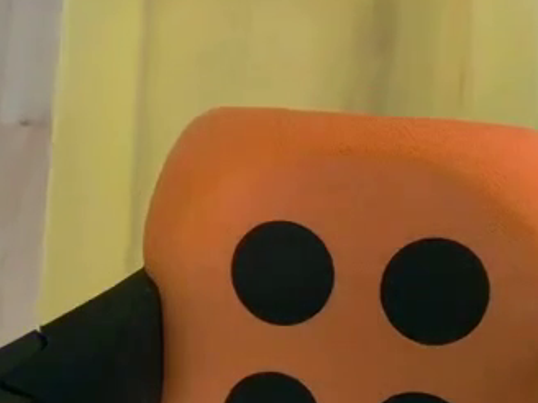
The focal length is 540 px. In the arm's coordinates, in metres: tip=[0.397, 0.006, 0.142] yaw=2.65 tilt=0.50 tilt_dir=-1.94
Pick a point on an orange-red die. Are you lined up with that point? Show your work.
Orange-red die: pixel (364, 349)
Spot straight below the gripper: (369, 292)
Gap right in the image ≈ -0.001 m
Gap up in the image ≈ -0.009 m
Image right, in the arm's axes = (cos(yaw), sin(yaw)) = (cos(2.65), sin(2.65)) = (-0.882, 0.472)
Image up, in the arm's axes = (-sin(yaw), cos(yaw)) = (-0.472, -0.882)
Move = gap right × image right + gap up × image up = -0.001 × (-0.882, 0.472) + (-0.009) × (-0.472, -0.882) = (0.005, 0.007) m
New position = tip + move = (0.397, 0.006) + (0.005, 0.007) = (0.402, 0.013) m
Distance to move = √(0.005² + 0.007²) = 0.009 m
Lined up (within 0.02 m)? 0.009 < 0.02, so yes
